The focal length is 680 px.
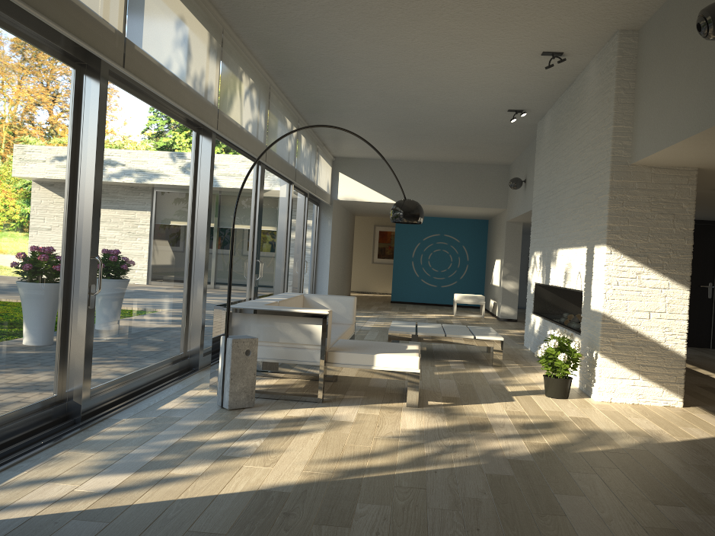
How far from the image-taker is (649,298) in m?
5.48

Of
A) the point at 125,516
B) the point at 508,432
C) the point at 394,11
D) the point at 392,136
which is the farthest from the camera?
the point at 392,136

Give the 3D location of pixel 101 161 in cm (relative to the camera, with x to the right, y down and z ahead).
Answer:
(-153, -64, 405)

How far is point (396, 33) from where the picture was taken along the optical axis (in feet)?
19.4

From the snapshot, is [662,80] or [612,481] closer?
[612,481]

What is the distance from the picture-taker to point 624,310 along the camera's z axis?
550 centimetres

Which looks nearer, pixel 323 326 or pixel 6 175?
pixel 6 175

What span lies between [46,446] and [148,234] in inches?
73.6

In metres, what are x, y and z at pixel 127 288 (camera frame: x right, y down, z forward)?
(-1.57, 0.14, 4.63)

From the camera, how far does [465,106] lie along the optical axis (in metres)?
8.46

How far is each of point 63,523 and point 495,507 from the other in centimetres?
176

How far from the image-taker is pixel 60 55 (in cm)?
376

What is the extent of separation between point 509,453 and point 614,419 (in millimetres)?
1460

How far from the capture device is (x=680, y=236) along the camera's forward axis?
5.45 meters

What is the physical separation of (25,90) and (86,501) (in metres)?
2.08

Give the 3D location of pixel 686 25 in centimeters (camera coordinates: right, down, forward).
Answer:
(218, -161, 444)

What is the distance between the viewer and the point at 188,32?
504 centimetres

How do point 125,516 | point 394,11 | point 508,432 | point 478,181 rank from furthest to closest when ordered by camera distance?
point 478,181 > point 394,11 > point 508,432 > point 125,516

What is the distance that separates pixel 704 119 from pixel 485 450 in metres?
2.39

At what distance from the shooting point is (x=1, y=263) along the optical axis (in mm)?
3363

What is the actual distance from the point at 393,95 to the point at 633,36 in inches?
128

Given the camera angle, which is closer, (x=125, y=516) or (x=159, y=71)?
(x=125, y=516)

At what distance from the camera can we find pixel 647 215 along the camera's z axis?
5.48m
